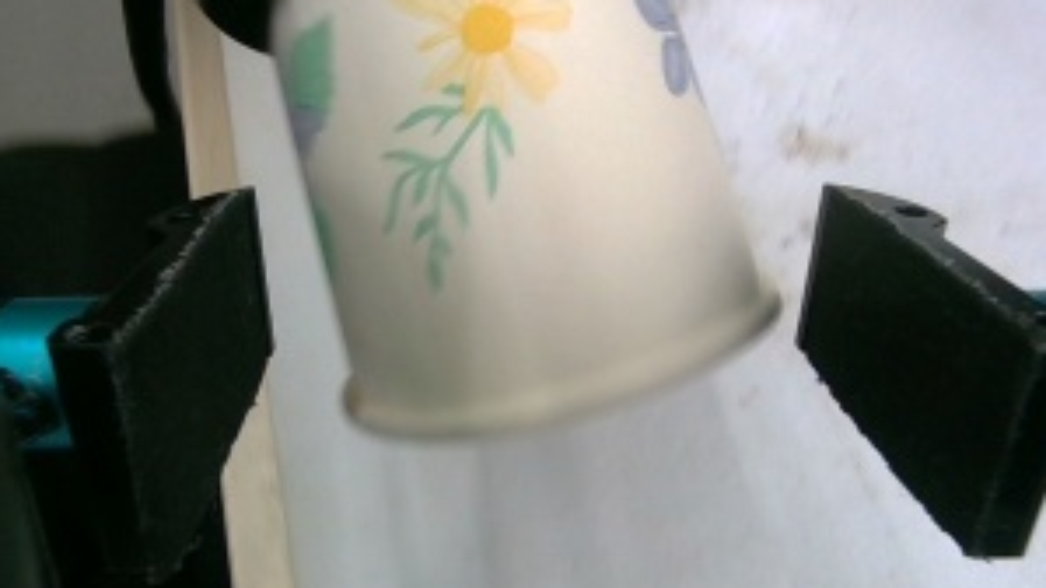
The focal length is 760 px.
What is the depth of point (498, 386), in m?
0.088
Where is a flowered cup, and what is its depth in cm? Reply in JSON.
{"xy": [540, 264], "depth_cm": 8.7}
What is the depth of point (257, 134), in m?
0.240
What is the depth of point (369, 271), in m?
0.094
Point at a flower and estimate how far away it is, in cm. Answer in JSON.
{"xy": [484, 12], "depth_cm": 8.7}
